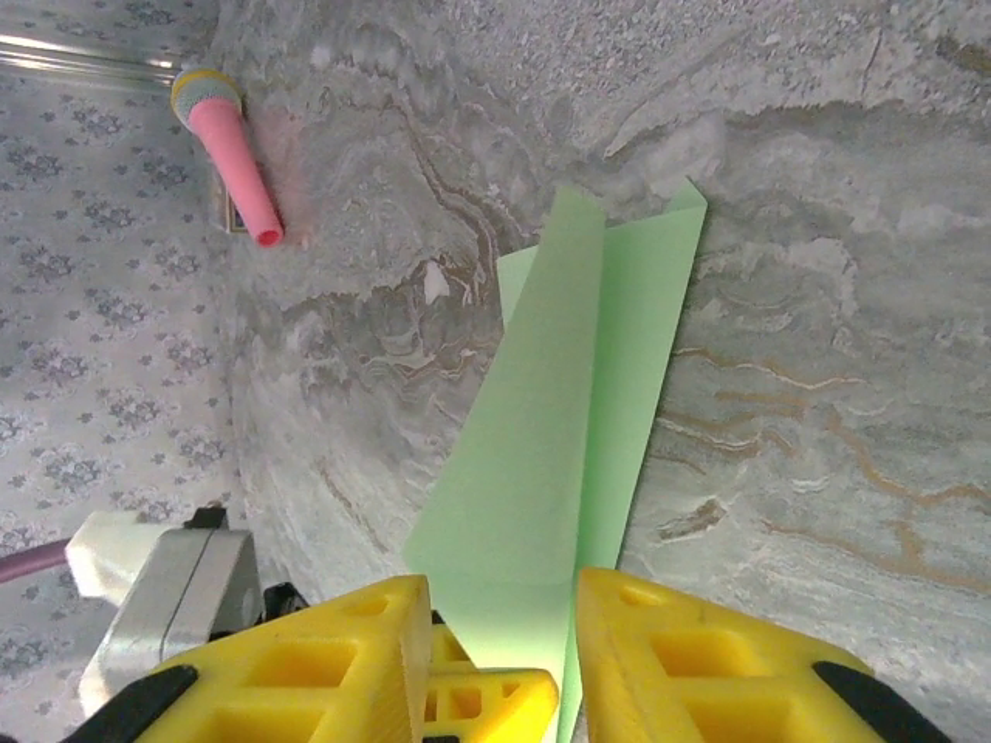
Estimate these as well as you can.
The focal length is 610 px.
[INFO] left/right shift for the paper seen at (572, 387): 0.8 inches to the right
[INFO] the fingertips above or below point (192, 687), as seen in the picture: above
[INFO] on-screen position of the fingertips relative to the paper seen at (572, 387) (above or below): below
